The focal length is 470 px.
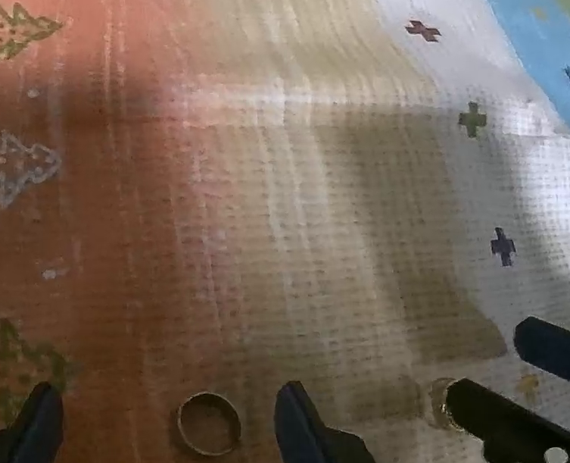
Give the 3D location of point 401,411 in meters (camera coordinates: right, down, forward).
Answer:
(0.041, 0.057, 0.144)

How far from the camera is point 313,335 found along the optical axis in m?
0.14

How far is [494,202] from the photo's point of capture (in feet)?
0.62

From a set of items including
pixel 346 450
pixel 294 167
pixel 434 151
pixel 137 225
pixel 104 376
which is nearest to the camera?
pixel 346 450

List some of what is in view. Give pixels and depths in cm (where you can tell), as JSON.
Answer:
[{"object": "gold band ring", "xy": [208, 423]}, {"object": "striped cloth", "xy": [237, 81], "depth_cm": 16.8}]

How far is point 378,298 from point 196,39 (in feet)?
0.39

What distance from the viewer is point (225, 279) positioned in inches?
5.49

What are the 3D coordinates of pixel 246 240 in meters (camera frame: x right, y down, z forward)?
(-0.012, 0.003, 0.146)

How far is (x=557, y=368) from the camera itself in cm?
14.9

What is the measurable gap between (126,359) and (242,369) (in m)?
0.03

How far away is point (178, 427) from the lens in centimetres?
11.8

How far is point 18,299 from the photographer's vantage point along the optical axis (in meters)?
0.12

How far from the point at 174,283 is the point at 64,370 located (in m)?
0.04

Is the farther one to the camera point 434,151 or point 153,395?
point 434,151

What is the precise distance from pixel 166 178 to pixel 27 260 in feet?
0.17

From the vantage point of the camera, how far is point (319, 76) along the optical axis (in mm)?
180

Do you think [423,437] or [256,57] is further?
[256,57]

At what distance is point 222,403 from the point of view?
125 millimetres
